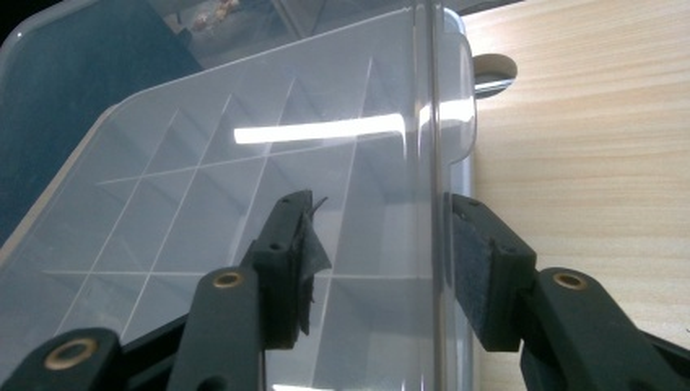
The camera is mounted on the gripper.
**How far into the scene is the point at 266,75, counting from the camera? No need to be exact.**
260 millimetres.

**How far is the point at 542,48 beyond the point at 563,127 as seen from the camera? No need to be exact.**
40 millimetres.

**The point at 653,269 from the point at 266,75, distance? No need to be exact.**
256 millimetres.

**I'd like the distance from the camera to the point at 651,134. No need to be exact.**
198 millimetres.

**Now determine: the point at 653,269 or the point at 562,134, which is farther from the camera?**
The point at 562,134.

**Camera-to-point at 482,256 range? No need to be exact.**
77 millimetres.

